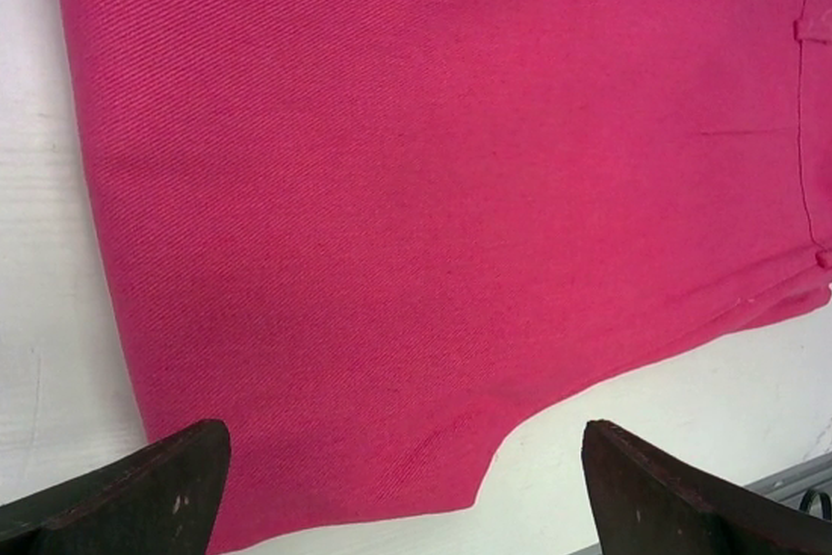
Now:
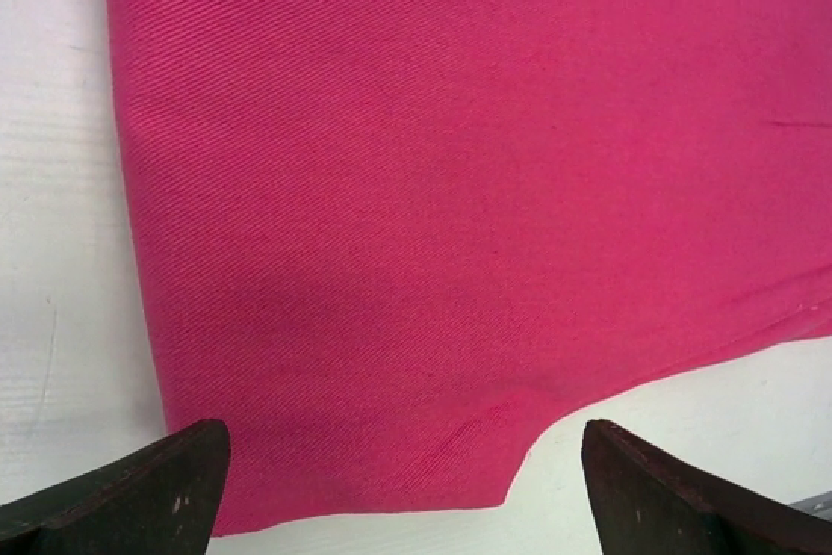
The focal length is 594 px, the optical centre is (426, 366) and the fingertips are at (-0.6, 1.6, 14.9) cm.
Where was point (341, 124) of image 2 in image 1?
[295, 167]
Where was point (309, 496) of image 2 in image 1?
[290, 512]
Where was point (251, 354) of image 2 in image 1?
[226, 386]
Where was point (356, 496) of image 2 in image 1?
[334, 509]
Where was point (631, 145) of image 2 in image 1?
[568, 164]
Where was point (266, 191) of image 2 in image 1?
[230, 233]
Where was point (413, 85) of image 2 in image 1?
[360, 126]
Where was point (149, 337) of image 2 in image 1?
[128, 375]
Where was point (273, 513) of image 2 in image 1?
[258, 530]
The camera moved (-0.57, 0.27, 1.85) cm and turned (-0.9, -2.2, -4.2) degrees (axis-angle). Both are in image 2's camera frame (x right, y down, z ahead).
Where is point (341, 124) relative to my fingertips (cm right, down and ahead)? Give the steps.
Match in image 1: (295, 167)
Lens distortion: small
With the camera's turn undone = (295, 167) rotated by (0.9, 2.2, 4.2) degrees = (333, 150)
Disparity in y = 150 - 124 = 26 px
Pixels from centre = 150 - 366 = -216 px
Depth = (focal length * move down - pixels from centre * move ahead) / disparity = (594 * 0.27 - (-216) * 1.85) / 26 = (160.38 - (-399.6)) / 26 = 559.98 / 26 = 21.5 cm
Right of the camera = (x - centre x) * depth / focal length = (341 - 426) * 21.5 / 594 = -3.1 cm
Down from the camera = (y - centre y) * depth / focal length = (124 - 366) * 21.5 / 594 = -8.8 cm
From the fingertips = (right, down, depth) - fingertips = (-3.1, -8.8, 21.5) - (-0.6, 1.6, 14.9) = (-2.5, -10.4, 6.6) cm
Would the fingertips close on that exact spot? no
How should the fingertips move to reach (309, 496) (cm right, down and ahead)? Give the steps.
Match in image 1: (290, 512)
Lens distortion: small
With the camera's turn undone = (290, 512) rotated by (0.9, 2.2, 4.2) degrees = (304, 492)
Disparity in x = 304 - 309 = -5 px, too small to triangulate
Estimated depth ≈ 21.6 cm
Right of the camera = (x - centre x) * depth / focal length = (309 - 426) * 21.6 / 594 = -4.3 cm
Down from the camera = (y - centre y) * depth / focal length = (496 - 366) * 21.6 / 594 = 4.7 cm
From the fingertips = (right, down, depth) - fingertips = (-4.3, 4.7, 21.6) - (-0.6, 1.6, 14.9) = (-3.7, 3.1, 6.7) cm
Would the fingertips close on that exact spot? no
